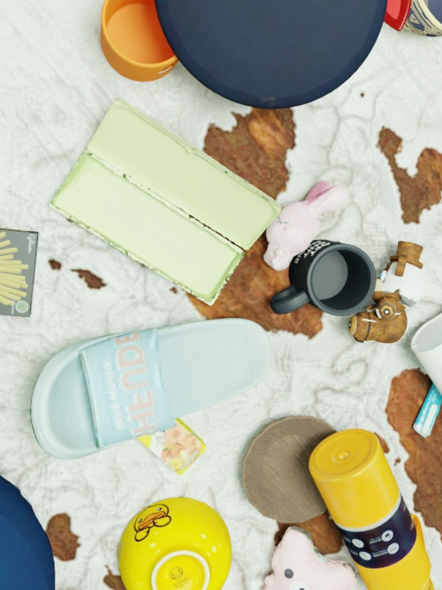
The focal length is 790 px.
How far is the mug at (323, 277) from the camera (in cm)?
80.4
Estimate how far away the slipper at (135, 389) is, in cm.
75.1
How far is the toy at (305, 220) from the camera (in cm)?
80.0
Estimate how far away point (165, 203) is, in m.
0.748
